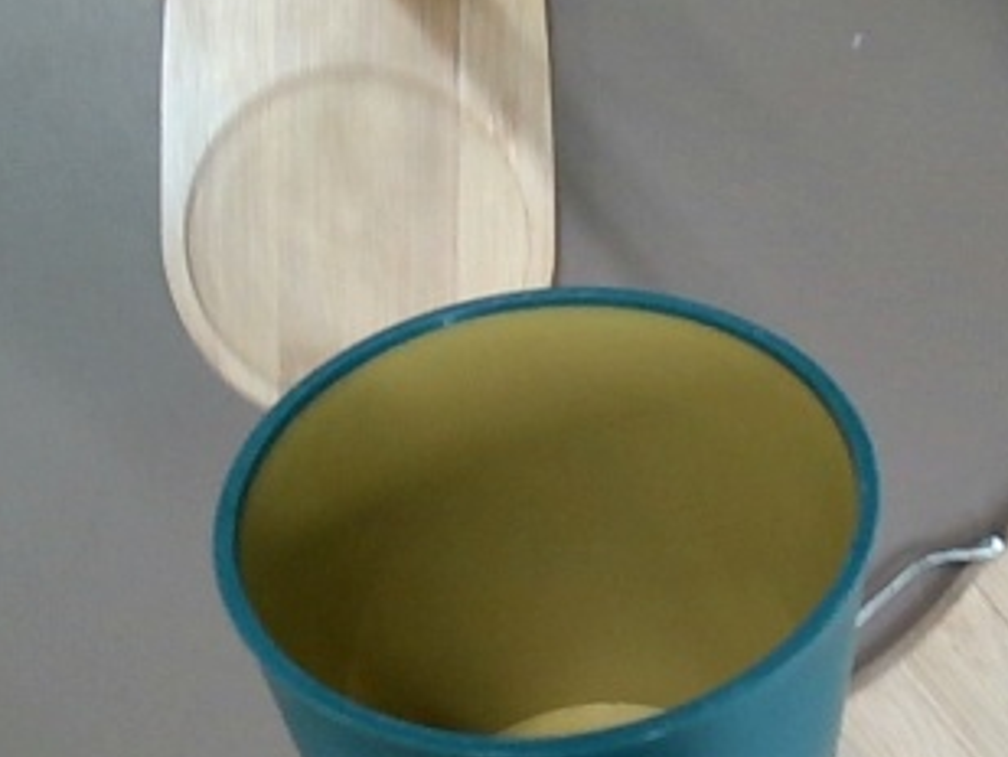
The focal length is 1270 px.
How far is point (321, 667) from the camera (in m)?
0.175
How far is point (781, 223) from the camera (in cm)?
48.4
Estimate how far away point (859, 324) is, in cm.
49.3
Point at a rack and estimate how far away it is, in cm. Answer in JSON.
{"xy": [357, 194], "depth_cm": 44.7}
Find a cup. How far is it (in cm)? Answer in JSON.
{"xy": [552, 650], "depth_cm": 22.8}
